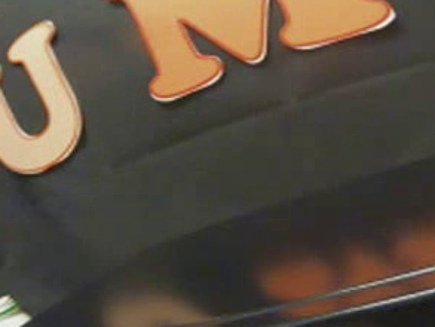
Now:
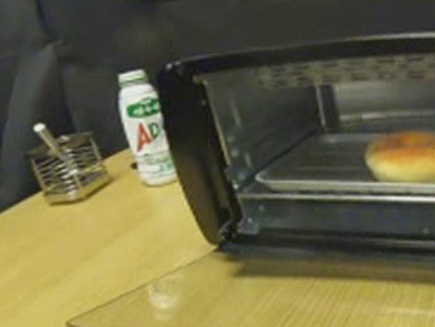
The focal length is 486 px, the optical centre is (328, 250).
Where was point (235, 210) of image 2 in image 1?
out of view
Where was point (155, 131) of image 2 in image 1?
out of view
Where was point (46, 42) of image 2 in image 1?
out of view
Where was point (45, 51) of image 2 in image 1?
out of view
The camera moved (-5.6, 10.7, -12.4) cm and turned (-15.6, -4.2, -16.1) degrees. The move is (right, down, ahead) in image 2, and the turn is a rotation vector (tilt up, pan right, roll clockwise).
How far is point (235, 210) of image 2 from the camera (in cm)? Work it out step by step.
Match in image 1: out of view, so can't triangulate
Estimated depth ≈ 39.0 cm
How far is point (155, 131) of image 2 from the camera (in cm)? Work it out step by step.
Match in image 1: out of view, so can't triangulate
Estimated depth ≈ 66.0 cm
